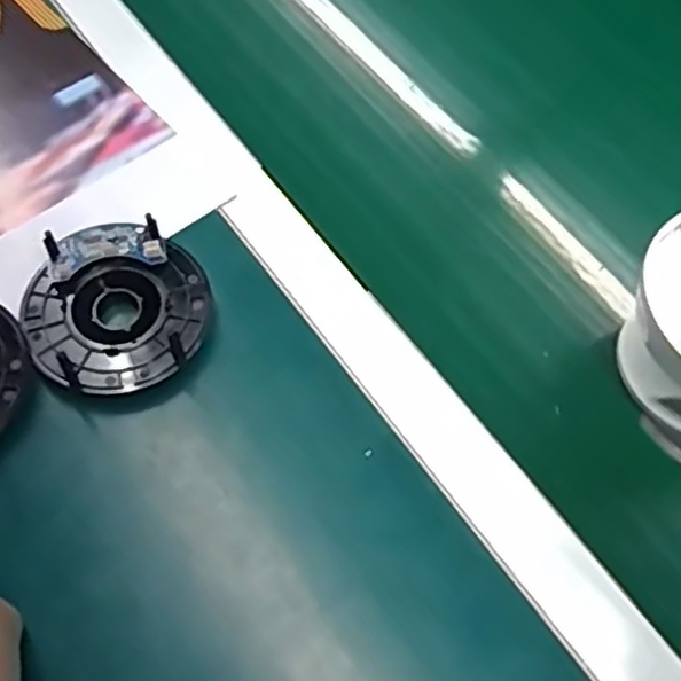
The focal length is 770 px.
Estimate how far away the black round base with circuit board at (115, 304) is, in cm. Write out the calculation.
Opposite edges: (21, 304), (212, 304)
Actual size: about 10.7 cm
Size in the image = 212 - 21 = 191 px
Depth = focal length * actual size / size in the image = 770 * 10.7 / 191 = 43.1 cm
